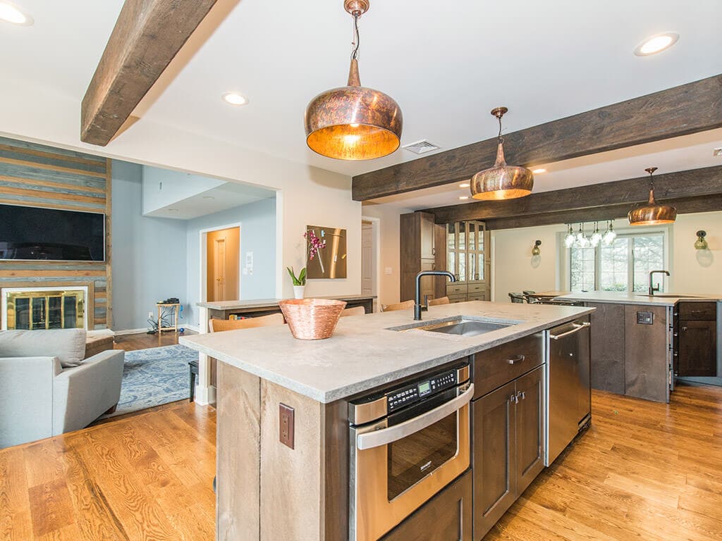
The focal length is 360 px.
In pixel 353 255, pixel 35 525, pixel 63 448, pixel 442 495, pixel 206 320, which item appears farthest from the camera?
pixel 353 255

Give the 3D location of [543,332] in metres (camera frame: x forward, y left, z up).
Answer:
(2.09, -1.07, -0.36)

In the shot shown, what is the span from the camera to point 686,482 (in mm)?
2061

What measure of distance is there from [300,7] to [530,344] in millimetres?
2037

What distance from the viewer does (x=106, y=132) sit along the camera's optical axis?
2.47 metres

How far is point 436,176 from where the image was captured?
3.71 m

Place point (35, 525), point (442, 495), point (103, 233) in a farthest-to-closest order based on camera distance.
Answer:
point (103, 233) → point (35, 525) → point (442, 495)

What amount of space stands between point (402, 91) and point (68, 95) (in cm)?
239

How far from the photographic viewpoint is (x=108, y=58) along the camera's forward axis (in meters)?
1.92

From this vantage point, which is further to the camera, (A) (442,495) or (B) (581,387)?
(B) (581,387)

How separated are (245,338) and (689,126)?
9.84 feet

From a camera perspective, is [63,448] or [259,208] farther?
[259,208]

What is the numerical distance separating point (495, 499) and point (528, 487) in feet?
1.79

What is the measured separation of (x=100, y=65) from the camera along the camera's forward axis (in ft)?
6.91

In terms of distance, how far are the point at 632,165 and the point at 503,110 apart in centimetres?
232

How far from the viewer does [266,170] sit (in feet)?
12.4

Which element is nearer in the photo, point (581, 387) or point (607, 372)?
point (581, 387)

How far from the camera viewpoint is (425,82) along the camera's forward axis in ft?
7.72

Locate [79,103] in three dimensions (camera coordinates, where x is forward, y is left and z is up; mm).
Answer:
(2646, 2081, 1232)

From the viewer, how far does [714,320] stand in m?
3.97

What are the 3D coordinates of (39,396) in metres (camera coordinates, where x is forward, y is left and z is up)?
(2.50, 2.25, -0.88)

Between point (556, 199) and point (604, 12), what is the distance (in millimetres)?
3946

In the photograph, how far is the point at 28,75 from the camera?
232cm
